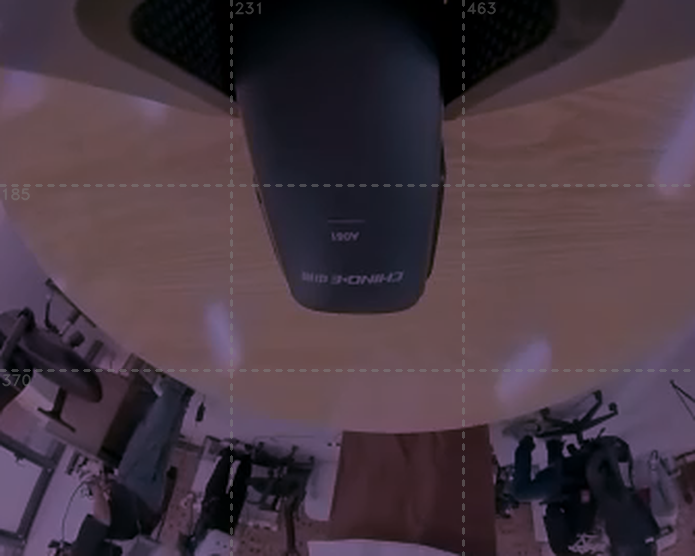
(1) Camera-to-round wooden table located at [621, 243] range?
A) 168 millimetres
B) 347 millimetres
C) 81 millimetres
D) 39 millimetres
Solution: A
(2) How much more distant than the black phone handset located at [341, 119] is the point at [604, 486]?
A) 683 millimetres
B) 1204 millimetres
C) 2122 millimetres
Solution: B
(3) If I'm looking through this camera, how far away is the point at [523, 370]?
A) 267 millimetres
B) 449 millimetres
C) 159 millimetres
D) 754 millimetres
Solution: A
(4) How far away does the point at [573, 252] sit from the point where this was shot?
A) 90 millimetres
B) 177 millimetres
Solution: B
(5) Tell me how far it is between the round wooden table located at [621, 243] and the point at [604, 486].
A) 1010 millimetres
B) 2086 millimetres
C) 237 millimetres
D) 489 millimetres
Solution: B
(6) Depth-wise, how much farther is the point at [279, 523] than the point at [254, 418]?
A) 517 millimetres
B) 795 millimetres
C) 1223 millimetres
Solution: A
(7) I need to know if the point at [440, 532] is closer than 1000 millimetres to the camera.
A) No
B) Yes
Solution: B
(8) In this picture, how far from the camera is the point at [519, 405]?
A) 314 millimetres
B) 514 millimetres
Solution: A
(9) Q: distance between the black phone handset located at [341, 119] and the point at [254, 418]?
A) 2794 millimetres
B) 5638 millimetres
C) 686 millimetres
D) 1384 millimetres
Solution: A
